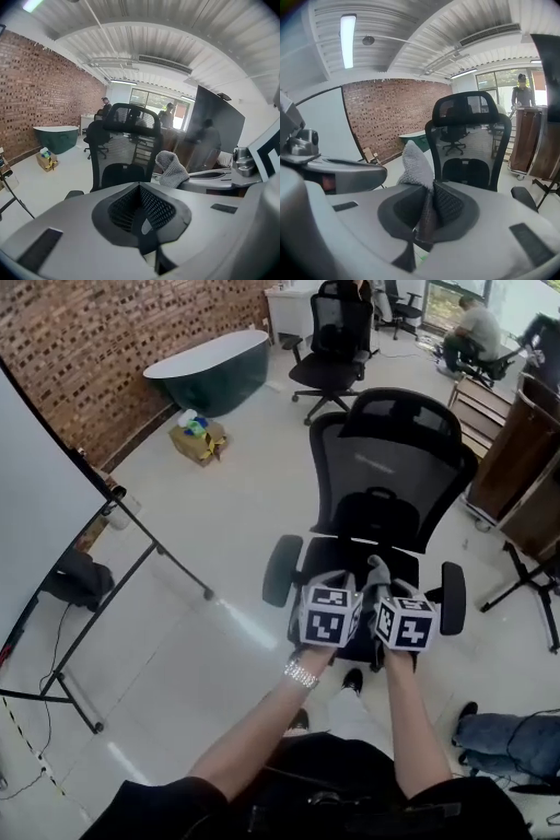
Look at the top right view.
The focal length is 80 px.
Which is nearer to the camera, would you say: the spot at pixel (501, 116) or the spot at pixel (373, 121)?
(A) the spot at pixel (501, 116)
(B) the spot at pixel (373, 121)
(A)
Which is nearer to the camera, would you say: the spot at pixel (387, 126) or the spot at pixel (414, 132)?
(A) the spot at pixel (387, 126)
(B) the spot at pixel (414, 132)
(A)
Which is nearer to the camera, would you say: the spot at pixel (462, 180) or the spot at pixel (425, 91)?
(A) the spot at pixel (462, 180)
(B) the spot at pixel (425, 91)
(A)
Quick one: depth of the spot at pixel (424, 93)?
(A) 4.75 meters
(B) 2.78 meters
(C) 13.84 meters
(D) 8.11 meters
(B)
